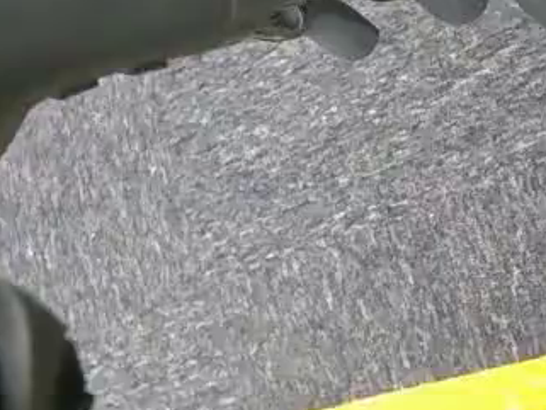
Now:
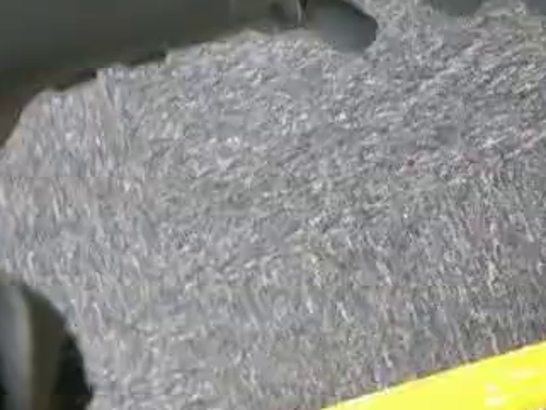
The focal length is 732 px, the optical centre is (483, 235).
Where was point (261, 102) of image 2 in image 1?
[290, 93]
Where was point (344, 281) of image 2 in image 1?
[366, 278]
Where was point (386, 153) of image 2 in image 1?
[415, 151]
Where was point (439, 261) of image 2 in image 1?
[463, 263]
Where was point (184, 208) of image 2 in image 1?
[208, 195]
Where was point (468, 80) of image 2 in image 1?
[502, 82]
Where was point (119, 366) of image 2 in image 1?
[136, 349]
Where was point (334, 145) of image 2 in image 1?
[362, 140]
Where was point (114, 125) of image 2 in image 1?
[143, 107]
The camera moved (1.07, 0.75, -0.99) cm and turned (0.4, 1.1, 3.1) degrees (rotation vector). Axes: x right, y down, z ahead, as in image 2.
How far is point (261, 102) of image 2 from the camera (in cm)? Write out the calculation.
In image 1: (290, 93)
Lens distortion: small
Corrected for the turn = (290, 93) rotated by (-0.4, -1.1, -3.1) degrees = (268, 109)
Parallax in x = 268 - 261 = 7 px, too small to triangulate
Depth by eye ~ 72.9 cm
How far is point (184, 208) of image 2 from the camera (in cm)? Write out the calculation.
In image 1: (208, 195)
Lens distortion: small
Corrected for the turn = (208, 195) rotated by (-0.4, -1.1, -3.1) degrees = (190, 215)
Parallax in y = 215 - 208 = 7 px, too small to triangulate
Depth by eye ~ 76.5 cm
